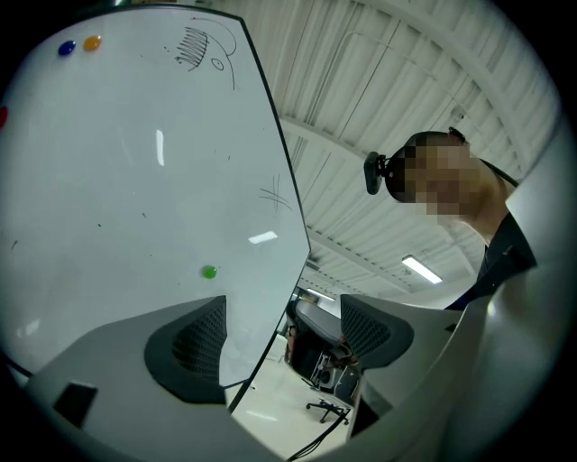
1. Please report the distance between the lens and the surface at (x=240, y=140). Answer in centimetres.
28.9 cm
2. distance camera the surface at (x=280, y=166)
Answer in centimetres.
46.5 cm
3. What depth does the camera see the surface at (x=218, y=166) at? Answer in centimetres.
25.7 cm
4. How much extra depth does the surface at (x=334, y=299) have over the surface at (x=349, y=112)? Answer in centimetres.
357.5 cm
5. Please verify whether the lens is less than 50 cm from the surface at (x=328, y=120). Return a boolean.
false
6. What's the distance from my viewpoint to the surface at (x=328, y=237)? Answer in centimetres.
271.5 cm
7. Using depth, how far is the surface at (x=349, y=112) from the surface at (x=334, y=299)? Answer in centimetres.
529.0 cm
